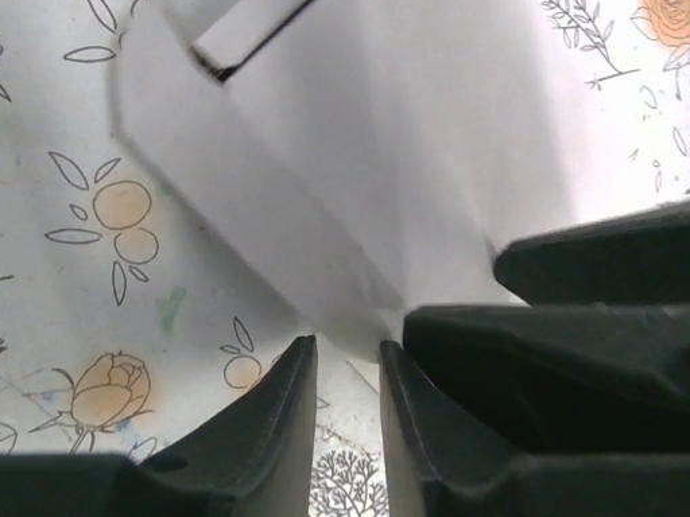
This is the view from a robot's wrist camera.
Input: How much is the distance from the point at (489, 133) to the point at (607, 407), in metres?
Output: Approx. 0.102 meters
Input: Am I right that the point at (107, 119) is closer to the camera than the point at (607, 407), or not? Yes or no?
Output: No
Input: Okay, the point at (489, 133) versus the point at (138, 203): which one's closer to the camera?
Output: The point at (138, 203)
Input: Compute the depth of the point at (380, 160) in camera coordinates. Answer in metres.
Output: Approx. 0.151 meters
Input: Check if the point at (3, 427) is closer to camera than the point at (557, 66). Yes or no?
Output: Yes
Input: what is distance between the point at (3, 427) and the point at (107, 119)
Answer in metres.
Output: Approx. 0.073 meters
